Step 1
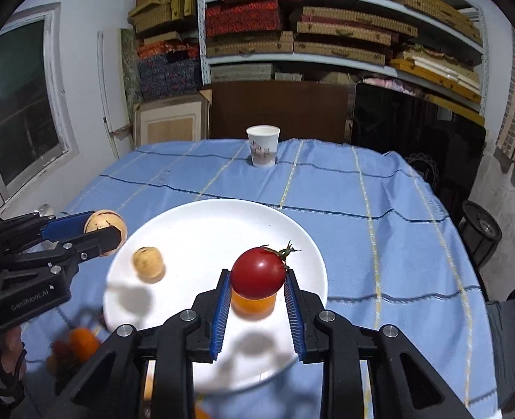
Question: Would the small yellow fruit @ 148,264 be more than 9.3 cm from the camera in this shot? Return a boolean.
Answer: True

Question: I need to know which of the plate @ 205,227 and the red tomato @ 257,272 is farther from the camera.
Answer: The plate

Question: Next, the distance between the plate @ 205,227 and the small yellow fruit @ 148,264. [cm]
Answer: Around 10.4 cm

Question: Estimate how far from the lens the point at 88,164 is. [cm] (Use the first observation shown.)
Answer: Around 109.6 cm

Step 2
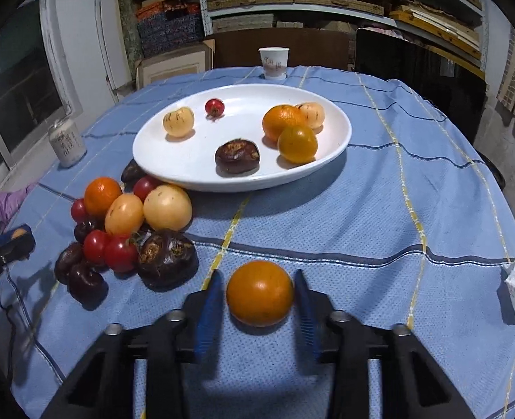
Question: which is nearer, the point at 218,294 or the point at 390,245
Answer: The point at 218,294

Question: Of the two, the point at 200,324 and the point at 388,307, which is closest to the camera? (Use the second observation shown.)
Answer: The point at 200,324

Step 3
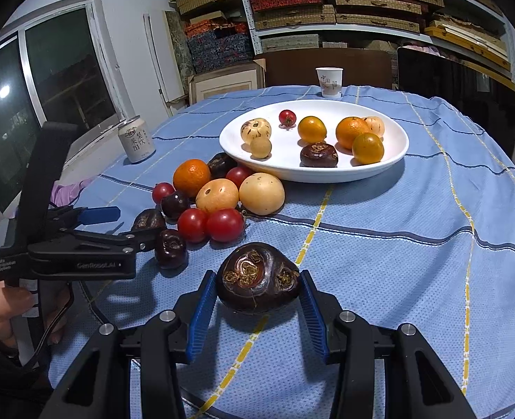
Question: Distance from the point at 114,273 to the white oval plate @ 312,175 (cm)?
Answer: Around 17.1 cm

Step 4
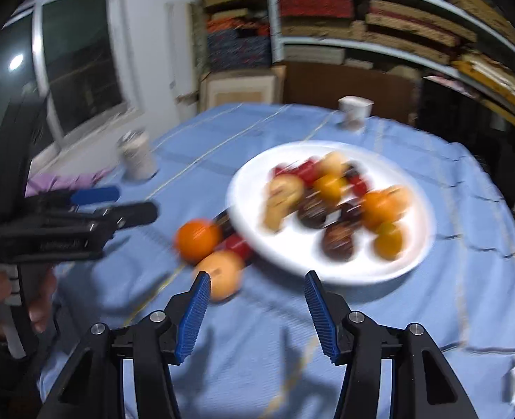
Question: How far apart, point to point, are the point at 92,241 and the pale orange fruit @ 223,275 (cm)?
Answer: Around 11.1 cm

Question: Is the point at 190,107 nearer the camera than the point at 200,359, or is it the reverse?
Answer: The point at 200,359

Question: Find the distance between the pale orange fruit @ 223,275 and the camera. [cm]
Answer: Around 17.4 cm

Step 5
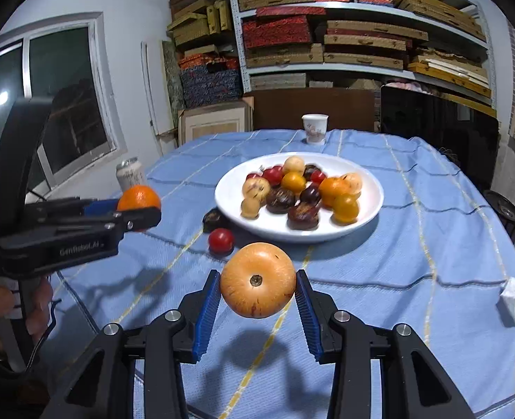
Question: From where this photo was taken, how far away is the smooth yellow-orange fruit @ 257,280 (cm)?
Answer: Around 10.9 cm

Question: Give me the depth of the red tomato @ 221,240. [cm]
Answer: Around 25.0 cm

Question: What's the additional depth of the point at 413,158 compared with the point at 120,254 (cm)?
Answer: Around 15.9 cm

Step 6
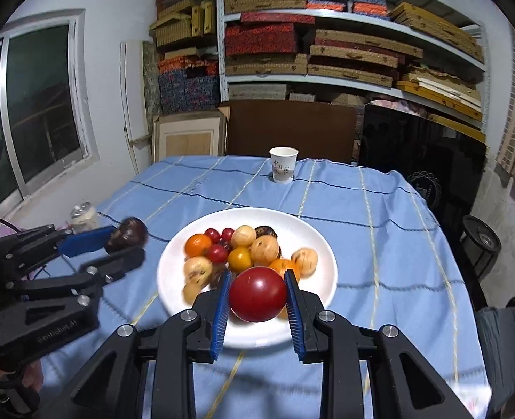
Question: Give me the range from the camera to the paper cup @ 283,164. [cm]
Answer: Around 53.0 cm

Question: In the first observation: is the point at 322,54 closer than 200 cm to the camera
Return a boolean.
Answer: True

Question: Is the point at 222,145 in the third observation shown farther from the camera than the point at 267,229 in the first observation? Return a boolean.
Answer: False

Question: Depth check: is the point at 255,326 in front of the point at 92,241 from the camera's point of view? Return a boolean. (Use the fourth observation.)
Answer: False

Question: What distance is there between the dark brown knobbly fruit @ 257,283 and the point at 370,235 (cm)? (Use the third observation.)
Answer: Around 10.9 cm

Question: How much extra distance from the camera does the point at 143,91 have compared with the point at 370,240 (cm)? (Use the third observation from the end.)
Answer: Around 89.6 cm

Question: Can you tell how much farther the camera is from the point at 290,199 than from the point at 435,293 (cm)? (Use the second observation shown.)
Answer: Around 7.5 cm

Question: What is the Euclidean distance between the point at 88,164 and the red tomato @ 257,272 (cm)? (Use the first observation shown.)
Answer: Around 155.1 cm

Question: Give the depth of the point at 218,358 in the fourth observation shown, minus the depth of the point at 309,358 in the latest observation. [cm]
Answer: 8.4 cm

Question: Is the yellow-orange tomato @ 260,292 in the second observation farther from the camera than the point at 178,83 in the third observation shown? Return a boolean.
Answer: False

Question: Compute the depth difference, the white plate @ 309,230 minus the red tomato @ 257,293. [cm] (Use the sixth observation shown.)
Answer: Around 24.6 cm

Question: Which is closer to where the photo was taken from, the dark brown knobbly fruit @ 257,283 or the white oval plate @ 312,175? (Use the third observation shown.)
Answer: The dark brown knobbly fruit

